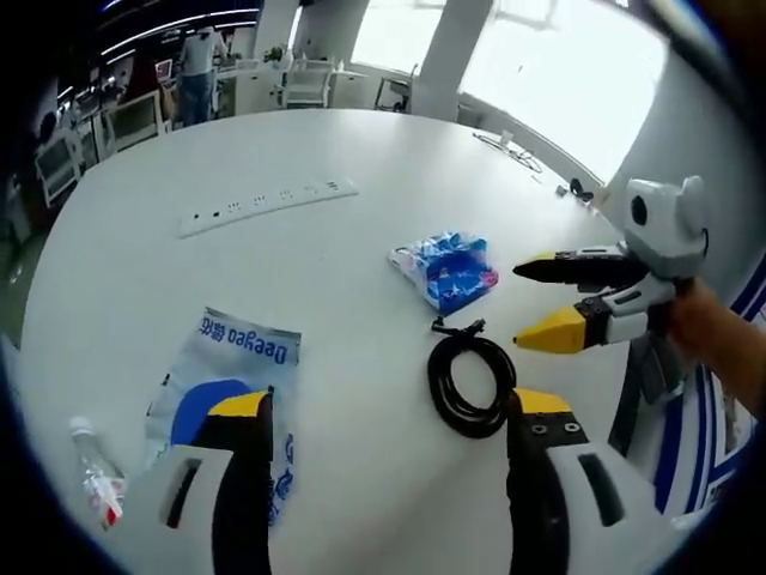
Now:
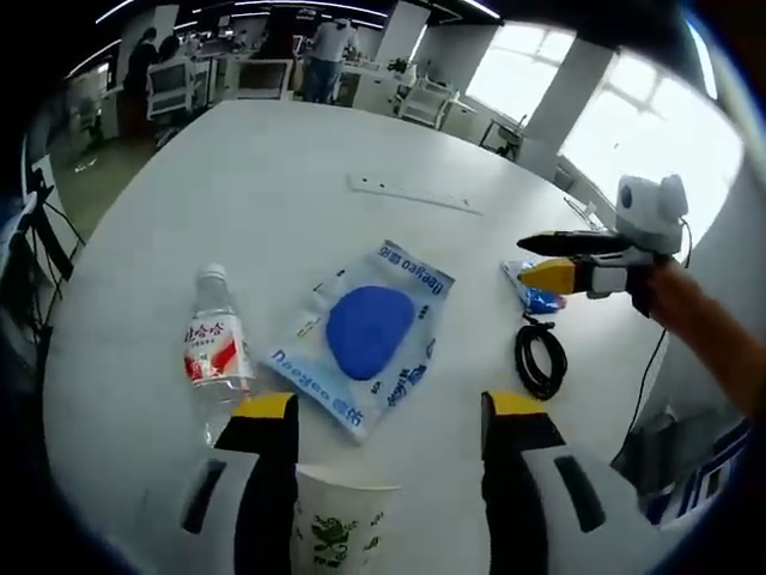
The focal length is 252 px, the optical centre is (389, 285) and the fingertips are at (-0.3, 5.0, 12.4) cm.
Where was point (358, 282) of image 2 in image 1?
[186, 383]
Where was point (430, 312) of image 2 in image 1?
[277, 394]
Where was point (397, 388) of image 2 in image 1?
[269, 508]
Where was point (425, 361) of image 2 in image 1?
[288, 466]
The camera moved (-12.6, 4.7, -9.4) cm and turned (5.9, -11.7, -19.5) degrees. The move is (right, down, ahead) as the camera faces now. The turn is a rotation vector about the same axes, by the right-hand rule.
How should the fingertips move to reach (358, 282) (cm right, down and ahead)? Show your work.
Same point in image 1: (186, 383)
Lens distortion: too large to triangulate
Depth by eye ≈ 27.1 cm
Right of the camera = (x - centre x) * depth / focal length = (358 - 389) * 27.1 / 252 = -3.3 cm
Down from the camera = (y - centre y) * depth / focal length = (282 - 285) * 27.1 / 252 = -0.3 cm
From the fingertips = (right, down, depth) - fingertips = (-3.3, -0.3, 27.1) - (-0.3, 5.0, 12.4) = (-3.0, -5.3, 14.7) cm
If I closed now, would that point be between the fingertips? no
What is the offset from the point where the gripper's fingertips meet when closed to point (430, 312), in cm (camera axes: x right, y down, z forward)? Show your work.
Same point in image 1: (277, 394)
Lens distortion: too large to triangulate
Depth by eye ≈ 28.2 cm
Right of the camera = (x - centre x) * depth / focal length = (430 - 389) * 28.2 / 252 = 4.6 cm
Down from the camera = (y - centre y) * depth / focal length = (312 - 285) * 28.2 / 252 = 3.0 cm
From the fingertips = (right, down, depth) - fingertips = (4.6, 3.0, 28.2) - (-0.3, 5.0, 12.4) = (4.9, -2.0, 15.8) cm
If I closed now, would that point be between the fingertips? no
